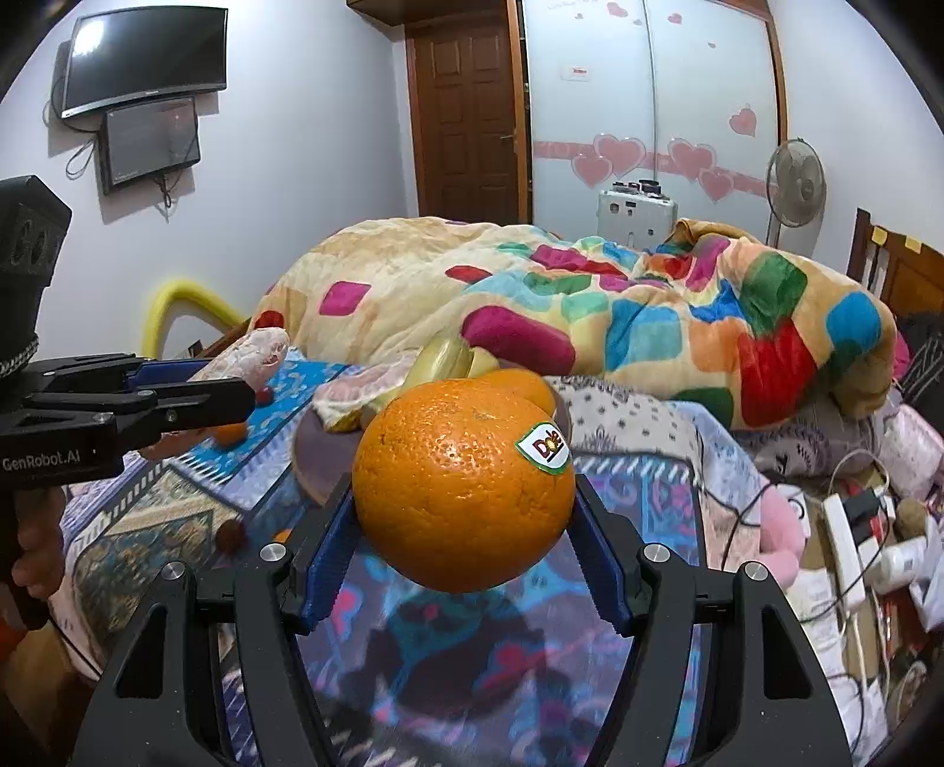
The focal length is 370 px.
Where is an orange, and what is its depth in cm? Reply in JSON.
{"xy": [454, 504], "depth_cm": 8.3}
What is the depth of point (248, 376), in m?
0.137
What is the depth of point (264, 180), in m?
1.279
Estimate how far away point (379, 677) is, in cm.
12.4
